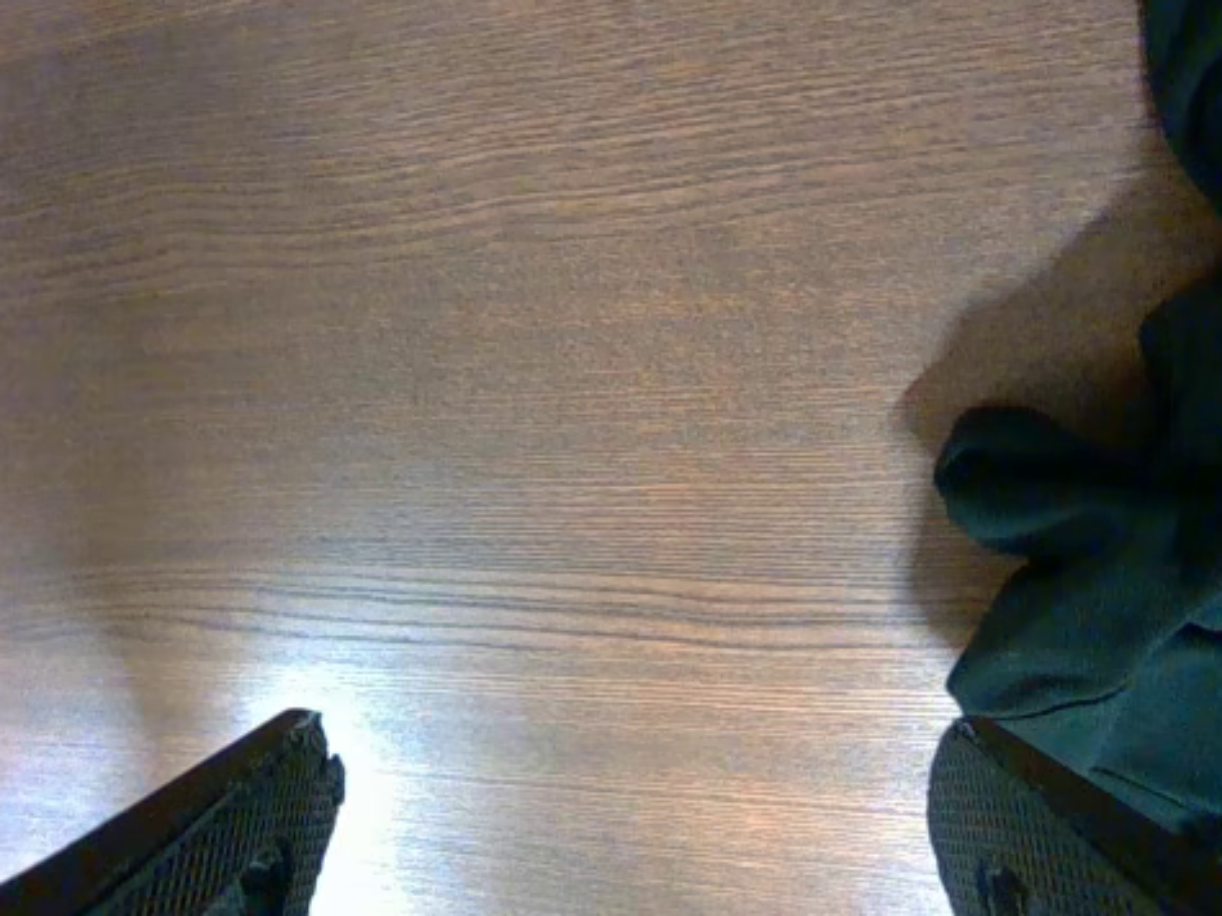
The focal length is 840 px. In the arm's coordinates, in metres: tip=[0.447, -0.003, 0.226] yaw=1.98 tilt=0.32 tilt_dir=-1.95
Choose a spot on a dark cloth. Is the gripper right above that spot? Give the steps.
Dark cloth: at (1212, 649)
Where the gripper would land: (774, 422)
Error right in the image ≈ 0.146 m
Error up in the image ≈ -0.063 m
Image right, in the arm's axes = (cos(yaw), sin(yaw)) = (cos(1.98), sin(1.98)) = (-0.398, 0.917)
Image up, in the arm's axes = (-sin(yaw), cos(yaw)) = (-0.917, -0.398)
Move = error right × image right + error up × image up = 0.146 × (-0.398, 0.917) + (-0.063) × (-0.917, -0.398) = (0.000, 0.159) m
New position = tip + move = (0.447, -0.003) + (0.000, 0.159) = (0.447, 0.156) m
Distance to move = √(0.000² + 0.159²) = 0.159 m
Lined up (within 0.02 m)? 0.159 ≥ 0.02, so no
